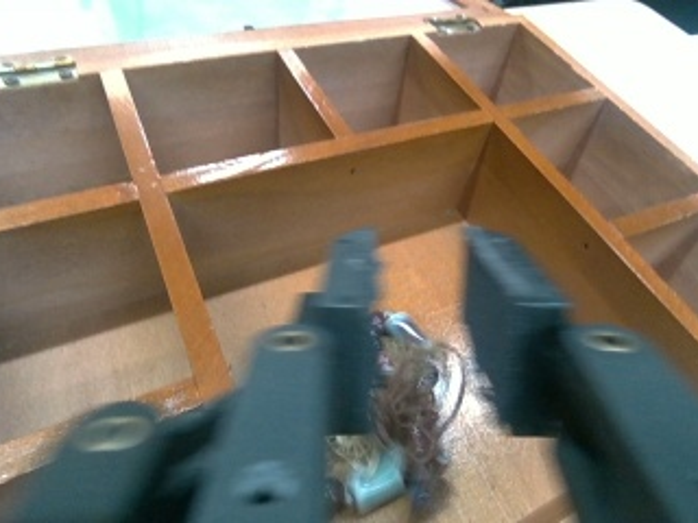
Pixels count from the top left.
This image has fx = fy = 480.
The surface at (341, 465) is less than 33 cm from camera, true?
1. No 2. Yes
2
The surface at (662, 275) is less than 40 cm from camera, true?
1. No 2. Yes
2
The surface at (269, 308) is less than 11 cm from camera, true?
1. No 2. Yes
1
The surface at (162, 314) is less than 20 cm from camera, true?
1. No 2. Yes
2
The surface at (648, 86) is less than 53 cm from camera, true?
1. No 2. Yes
2
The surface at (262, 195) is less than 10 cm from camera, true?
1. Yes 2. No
2
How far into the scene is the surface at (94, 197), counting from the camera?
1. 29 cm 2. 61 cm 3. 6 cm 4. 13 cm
4
